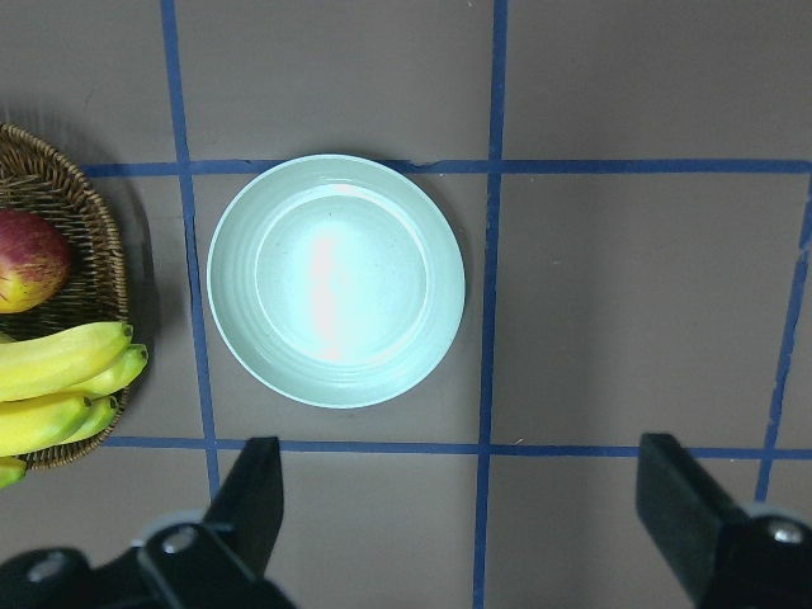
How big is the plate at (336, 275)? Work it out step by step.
True size ~ 19.6 cm
Opposite edges: (207, 281), (463, 281)
Apparent size = 463 - 207 = 256 px
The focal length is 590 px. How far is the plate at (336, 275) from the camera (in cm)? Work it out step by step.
Depth = focal length * true size / apparent size = 590 * 19.6 / 256 = 45.2 cm
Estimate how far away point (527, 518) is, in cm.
52.5
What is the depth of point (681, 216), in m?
0.450
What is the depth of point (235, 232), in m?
0.449
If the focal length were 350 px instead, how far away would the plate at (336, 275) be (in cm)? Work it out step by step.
Depth = focal length * true size / apparent size = 350 * 19.6 / 256 = 26.8 cm
